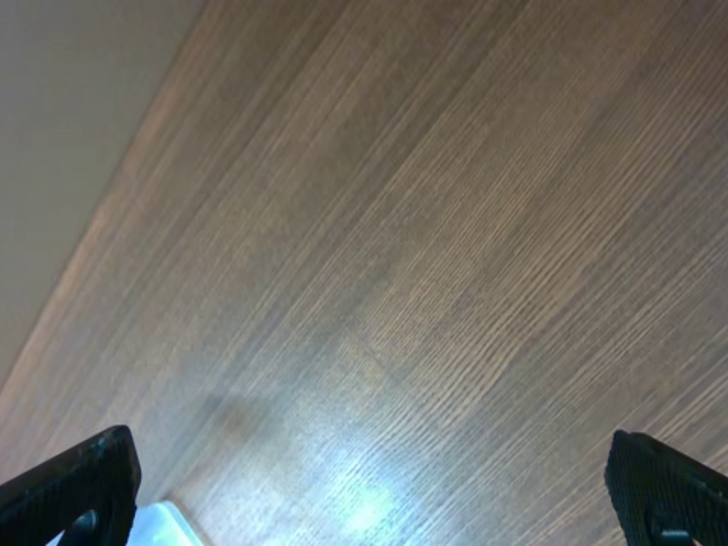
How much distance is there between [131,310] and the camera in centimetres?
45.2

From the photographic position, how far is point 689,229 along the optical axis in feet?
0.850

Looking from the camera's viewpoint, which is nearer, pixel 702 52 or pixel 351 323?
pixel 702 52

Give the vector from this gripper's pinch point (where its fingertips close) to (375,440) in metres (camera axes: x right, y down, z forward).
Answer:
(0.004, 0.079, 0.240)

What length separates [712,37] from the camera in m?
0.259

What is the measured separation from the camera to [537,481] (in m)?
0.286

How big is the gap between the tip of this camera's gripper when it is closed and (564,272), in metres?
0.226

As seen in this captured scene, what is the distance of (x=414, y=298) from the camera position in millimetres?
329

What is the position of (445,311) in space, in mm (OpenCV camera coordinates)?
(53, 25, 319)

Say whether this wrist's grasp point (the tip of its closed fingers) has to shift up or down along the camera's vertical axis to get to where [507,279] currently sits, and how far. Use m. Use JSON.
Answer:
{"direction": "up", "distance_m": 0.030}

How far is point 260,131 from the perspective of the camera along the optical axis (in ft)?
1.305

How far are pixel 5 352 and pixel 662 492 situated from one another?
0.609 metres

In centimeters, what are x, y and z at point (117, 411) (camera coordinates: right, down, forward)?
(-22.2, 12.5, 45.2)

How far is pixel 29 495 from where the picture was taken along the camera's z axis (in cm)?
6.8

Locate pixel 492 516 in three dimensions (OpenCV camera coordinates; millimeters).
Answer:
(79, 149, 297)

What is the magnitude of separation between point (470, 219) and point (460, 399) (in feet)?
0.379

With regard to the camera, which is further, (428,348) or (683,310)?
(428,348)

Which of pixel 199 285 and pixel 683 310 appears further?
pixel 199 285

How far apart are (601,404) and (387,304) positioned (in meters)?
0.145

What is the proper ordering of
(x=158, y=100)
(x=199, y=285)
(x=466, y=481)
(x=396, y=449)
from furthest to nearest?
(x=158, y=100)
(x=199, y=285)
(x=396, y=449)
(x=466, y=481)

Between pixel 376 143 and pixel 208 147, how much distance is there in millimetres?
159

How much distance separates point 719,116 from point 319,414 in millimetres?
309

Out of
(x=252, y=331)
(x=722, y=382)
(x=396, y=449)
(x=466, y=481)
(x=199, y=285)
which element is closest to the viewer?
(x=722, y=382)

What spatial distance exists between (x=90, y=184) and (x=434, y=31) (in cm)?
34.5

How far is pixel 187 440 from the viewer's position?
1.351ft

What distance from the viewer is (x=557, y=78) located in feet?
0.969

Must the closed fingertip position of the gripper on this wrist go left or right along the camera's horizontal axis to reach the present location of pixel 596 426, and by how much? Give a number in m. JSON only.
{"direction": "right", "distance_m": 0.129}
